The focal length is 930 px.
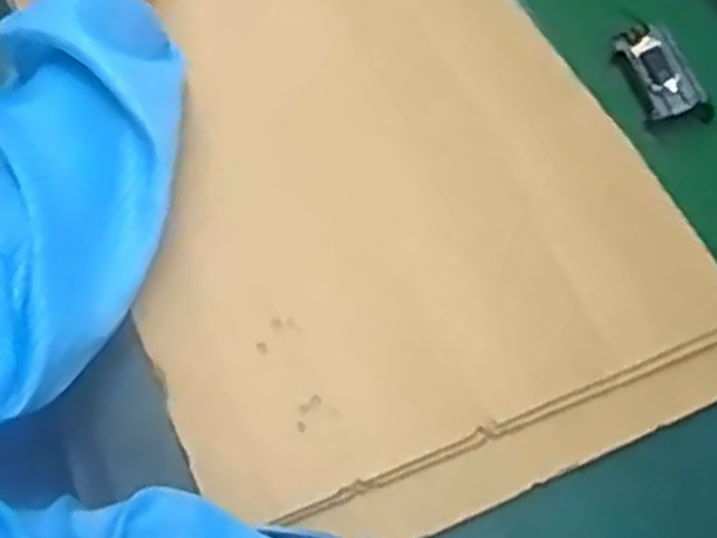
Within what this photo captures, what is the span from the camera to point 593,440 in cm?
47.2

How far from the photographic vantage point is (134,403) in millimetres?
466

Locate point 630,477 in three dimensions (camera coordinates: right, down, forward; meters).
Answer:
(0.138, 0.106, 0.474)

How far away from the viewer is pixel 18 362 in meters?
0.41

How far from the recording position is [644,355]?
480 mm

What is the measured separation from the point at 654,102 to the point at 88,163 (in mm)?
339

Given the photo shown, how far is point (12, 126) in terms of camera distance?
1.525 ft

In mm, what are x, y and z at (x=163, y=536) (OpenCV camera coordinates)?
(-80, 109, 374)

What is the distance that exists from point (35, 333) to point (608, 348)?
0.931 ft

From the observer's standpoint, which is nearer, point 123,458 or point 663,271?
point 123,458

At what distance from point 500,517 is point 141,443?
0.596 ft

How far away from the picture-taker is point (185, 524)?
381mm

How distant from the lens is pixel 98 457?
1.478 ft

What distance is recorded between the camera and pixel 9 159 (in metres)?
0.45

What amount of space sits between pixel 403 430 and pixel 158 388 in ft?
0.42

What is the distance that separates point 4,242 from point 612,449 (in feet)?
1.03

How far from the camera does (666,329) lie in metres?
0.48

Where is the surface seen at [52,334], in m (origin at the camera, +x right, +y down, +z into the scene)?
(-0.143, 0.031, 0.427)

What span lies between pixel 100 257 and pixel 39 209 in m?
0.04
